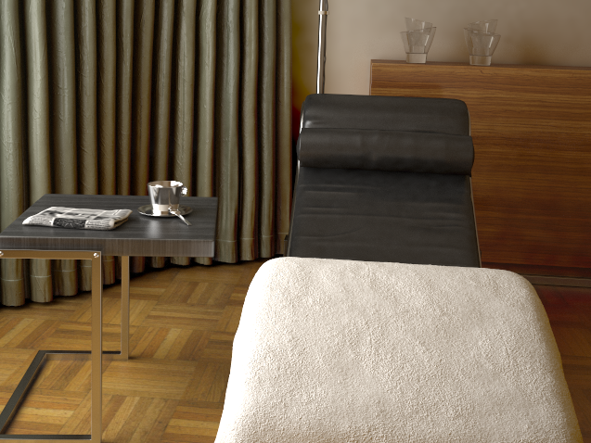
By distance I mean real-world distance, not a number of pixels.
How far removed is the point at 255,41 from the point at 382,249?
1.33 m

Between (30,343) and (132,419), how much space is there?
639mm

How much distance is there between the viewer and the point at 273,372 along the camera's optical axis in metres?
1.53

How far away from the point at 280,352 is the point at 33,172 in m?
1.65

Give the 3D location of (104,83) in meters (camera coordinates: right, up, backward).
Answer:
(-0.72, 0.52, -3.03)

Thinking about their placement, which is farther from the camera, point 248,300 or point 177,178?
point 177,178

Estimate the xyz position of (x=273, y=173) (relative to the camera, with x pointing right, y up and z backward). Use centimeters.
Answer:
(-10, 21, -358)

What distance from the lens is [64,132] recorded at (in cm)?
293

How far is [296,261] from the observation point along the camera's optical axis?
1854 millimetres

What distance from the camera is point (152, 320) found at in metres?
2.91

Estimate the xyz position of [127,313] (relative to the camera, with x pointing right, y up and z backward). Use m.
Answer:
(-0.51, -0.28, -2.54)

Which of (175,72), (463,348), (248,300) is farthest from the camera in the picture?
(175,72)

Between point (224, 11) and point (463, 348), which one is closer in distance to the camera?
point (463, 348)

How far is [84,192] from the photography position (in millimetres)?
3046

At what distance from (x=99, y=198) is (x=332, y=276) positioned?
0.91 meters

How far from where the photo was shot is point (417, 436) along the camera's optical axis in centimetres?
143

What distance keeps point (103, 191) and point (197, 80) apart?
62cm

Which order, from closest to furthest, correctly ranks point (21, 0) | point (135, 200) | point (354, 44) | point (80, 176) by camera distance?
point (135, 200)
point (21, 0)
point (80, 176)
point (354, 44)

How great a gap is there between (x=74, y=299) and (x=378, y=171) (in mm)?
1240

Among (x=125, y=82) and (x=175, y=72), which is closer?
(x=125, y=82)

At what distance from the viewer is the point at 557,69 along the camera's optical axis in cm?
327

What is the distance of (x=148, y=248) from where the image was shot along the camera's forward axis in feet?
6.50

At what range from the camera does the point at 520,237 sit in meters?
3.44
